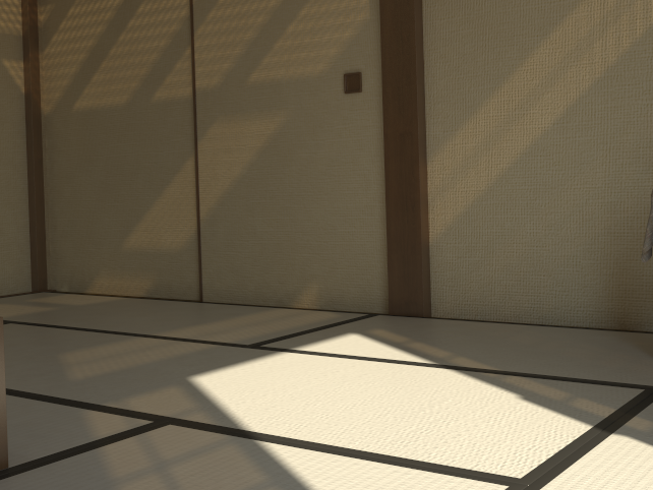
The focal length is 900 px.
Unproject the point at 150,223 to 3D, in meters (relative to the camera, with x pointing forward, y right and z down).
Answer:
(5.40, -1.07, -0.13)

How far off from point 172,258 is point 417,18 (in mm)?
2079

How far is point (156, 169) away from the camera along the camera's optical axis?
5.34 meters

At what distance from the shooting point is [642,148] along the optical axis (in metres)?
3.74

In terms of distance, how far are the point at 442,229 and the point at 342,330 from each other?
739mm

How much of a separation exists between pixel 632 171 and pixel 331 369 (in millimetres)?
1584

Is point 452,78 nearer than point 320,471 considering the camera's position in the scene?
No

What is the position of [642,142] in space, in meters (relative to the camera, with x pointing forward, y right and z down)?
(3.74, 1.29, -0.42)

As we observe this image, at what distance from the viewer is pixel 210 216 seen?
509 centimetres

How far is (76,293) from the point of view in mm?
5763

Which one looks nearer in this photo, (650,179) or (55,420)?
(55,420)

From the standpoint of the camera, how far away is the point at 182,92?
5.18 m

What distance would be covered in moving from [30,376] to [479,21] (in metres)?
2.47

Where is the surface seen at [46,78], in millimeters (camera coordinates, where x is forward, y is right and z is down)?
(5853, -1857, -1101)

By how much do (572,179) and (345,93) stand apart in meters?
1.23

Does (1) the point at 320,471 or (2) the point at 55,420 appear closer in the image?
(1) the point at 320,471

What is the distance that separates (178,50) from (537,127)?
224cm

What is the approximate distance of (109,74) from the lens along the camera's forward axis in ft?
18.1

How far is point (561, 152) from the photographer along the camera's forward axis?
3.93 metres

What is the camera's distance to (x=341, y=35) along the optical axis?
452cm

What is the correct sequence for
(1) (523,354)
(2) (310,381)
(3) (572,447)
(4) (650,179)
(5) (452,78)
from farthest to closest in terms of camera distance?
1. (5) (452,78)
2. (4) (650,179)
3. (1) (523,354)
4. (2) (310,381)
5. (3) (572,447)

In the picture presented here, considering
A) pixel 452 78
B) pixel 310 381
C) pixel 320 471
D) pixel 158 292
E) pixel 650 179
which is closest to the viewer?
pixel 320 471

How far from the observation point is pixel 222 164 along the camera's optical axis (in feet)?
16.5
